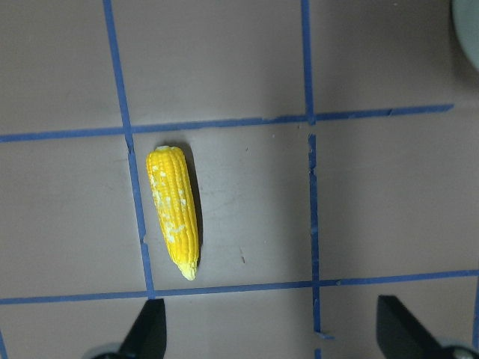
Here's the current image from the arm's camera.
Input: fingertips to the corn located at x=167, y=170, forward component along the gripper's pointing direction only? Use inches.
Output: 10.3in
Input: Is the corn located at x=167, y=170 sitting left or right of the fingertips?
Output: Left
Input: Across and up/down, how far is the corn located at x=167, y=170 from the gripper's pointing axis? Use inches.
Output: Left: 4.1in and up: 1.6in
